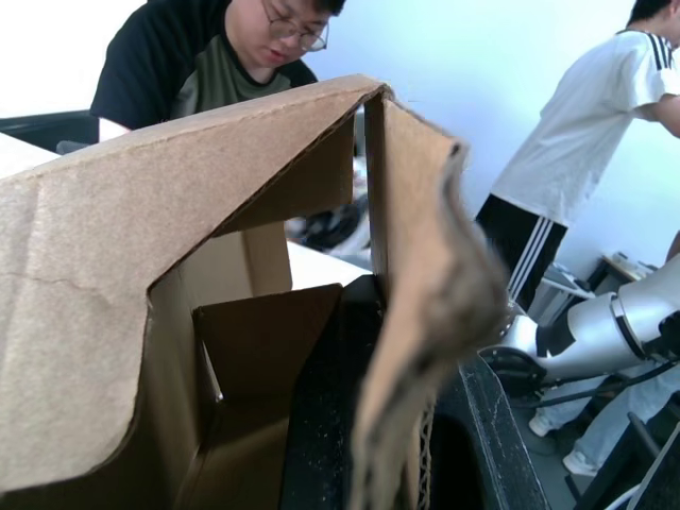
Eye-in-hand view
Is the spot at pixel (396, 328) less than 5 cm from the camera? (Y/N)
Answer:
N
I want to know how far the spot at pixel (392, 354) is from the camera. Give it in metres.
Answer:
0.077 m
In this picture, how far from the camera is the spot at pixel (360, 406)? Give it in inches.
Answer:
3.1 in
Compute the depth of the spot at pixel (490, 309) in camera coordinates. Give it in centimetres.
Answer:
7.0 cm
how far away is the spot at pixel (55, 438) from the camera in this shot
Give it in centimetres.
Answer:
6.9 cm
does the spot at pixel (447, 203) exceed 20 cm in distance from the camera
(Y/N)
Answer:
N
